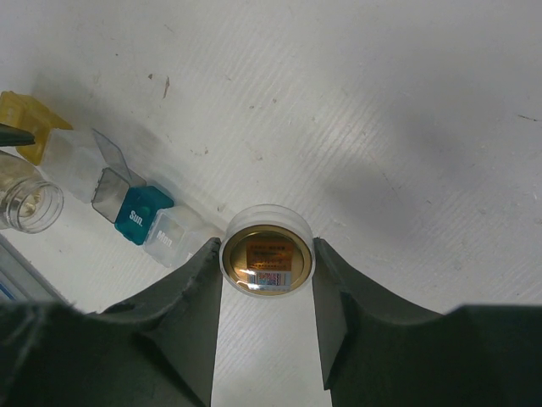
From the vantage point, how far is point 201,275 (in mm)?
100

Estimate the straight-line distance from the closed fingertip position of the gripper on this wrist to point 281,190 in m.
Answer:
0.084

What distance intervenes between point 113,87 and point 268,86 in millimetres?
131

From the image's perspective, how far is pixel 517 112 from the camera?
0.577ft

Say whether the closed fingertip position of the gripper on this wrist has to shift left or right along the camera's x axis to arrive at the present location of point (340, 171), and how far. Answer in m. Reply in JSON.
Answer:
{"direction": "right", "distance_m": 0.046}

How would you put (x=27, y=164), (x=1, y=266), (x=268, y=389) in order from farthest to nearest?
(x=1, y=266) → (x=268, y=389) → (x=27, y=164)

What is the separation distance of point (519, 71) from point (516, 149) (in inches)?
1.60

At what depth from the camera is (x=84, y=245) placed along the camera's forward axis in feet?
0.987

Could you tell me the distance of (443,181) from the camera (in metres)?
0.194

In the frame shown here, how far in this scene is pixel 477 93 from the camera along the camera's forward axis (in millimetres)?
180

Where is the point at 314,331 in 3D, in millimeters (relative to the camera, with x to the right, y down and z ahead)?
(31, 92, 239)

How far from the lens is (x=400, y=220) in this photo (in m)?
0.205

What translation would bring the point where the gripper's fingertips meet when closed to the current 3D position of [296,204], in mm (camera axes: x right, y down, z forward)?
(18, -18, 77)

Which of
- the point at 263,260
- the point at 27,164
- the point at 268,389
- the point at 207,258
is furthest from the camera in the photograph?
the point at 268,389

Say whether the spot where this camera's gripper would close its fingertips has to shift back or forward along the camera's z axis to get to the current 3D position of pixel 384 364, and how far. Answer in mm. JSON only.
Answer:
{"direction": "back", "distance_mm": 91}

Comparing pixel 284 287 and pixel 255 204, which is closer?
pixel 284 287

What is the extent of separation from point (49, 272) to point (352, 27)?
343 mm

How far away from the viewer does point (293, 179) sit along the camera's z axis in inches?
8.82

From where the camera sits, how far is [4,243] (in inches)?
13.44

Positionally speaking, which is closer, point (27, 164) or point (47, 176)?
point (27, 164)

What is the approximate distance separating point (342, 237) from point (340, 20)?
13.5 centimetres

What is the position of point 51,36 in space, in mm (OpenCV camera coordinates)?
(-183, -140, 270)

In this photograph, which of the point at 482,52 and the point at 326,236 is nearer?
the point at 482,52

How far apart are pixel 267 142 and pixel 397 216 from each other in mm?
98

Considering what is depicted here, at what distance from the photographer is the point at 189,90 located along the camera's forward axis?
23.8 centimetres

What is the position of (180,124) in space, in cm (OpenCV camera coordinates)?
(-6.8, -6.1, 24.5)
